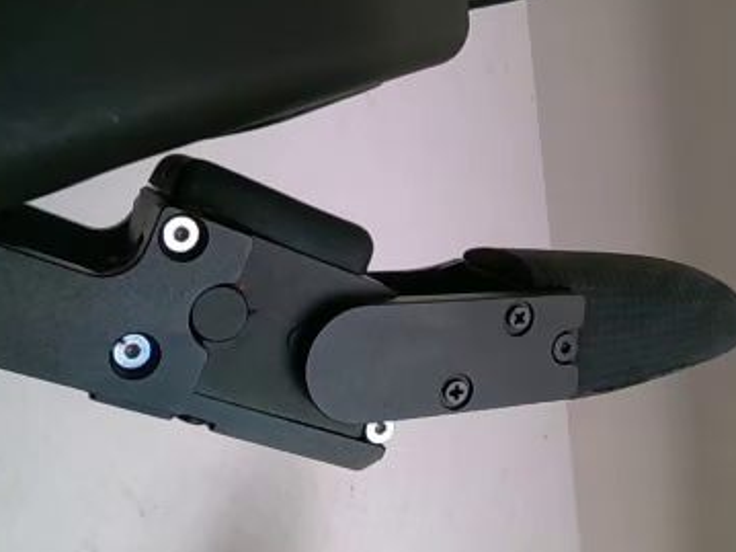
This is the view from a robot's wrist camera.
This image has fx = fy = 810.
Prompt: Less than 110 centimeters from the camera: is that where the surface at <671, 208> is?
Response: Yep.

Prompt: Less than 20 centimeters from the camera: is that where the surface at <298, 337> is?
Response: Yep.

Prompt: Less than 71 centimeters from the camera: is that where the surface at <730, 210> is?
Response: Yep.

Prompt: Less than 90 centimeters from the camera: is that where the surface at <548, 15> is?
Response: Yep.

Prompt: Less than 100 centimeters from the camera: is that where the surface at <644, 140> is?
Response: Yep.

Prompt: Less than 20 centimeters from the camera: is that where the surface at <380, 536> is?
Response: Nope.

